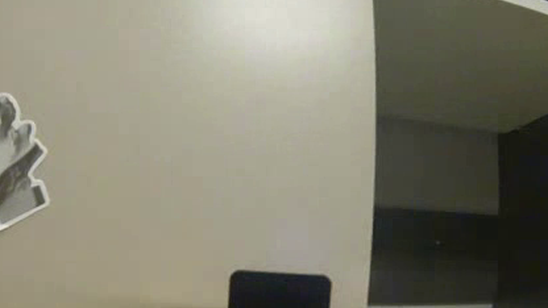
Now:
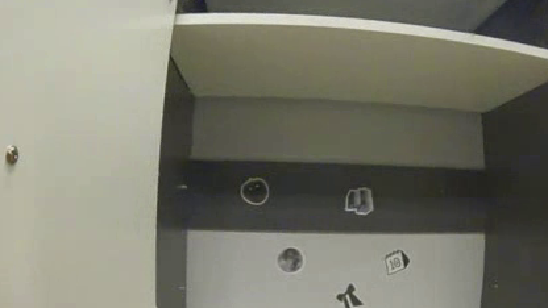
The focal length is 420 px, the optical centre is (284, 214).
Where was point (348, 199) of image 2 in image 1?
hidden
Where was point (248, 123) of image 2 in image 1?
hidden
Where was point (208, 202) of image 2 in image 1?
hidden
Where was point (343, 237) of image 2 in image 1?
hidden
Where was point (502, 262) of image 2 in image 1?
out of view
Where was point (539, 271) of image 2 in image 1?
out of view
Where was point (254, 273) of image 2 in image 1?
out of view
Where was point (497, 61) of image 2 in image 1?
out of view
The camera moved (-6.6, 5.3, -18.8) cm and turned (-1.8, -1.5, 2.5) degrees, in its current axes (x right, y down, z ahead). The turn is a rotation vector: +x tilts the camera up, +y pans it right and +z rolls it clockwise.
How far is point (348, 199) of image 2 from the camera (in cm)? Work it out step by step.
Match in image 1: hidden, so can't triangulate
Depth: about 60.6 cm
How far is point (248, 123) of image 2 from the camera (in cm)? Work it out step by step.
Match in image 1: hidden, so can't triangulate
Depth: about 60.2 cm
